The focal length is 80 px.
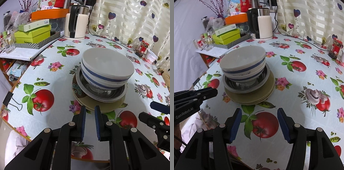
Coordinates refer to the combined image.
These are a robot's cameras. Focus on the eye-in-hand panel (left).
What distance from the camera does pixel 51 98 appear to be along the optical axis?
20.1 cm

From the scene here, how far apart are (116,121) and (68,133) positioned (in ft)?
0.54

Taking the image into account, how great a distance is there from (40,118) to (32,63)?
223 millimetres

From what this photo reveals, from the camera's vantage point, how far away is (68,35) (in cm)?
42.2

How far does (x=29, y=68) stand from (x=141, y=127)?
1.430 ft

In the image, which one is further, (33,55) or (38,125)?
(33,55)

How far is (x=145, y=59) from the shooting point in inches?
19.54

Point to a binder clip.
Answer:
(8, 99)

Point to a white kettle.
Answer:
[75,26]

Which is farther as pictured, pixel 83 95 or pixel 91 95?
pixel 83 95

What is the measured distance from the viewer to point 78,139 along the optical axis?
63mm

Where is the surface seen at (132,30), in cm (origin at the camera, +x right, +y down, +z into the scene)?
(38.6, -45.7, 46.5)

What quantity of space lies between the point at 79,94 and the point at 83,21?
43.3 centimetres

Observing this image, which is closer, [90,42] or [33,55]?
[33,55]

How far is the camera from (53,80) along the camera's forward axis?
0.24 meters

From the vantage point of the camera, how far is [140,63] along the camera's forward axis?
425mm

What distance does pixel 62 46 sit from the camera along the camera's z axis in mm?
372

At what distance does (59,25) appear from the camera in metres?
0.49

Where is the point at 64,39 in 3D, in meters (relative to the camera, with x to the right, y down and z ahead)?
(-0.129, -0.282, 0.436)
